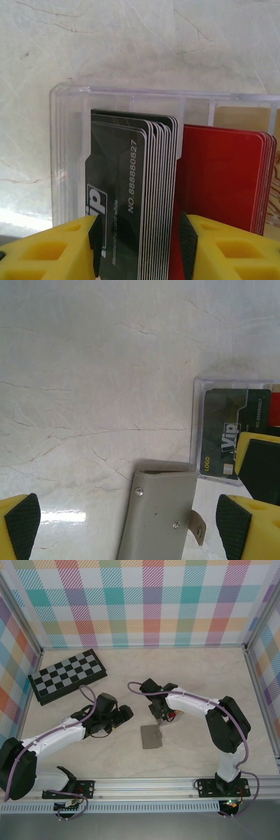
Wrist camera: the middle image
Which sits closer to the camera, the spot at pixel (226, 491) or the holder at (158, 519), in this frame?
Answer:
holder at (158, 519)
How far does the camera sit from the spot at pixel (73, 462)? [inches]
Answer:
6.5
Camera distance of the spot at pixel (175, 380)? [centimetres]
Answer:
21.7
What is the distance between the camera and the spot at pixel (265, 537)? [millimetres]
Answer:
65
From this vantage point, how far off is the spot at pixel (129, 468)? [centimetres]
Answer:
19.7
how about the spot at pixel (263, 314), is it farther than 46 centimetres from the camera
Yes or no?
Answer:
no
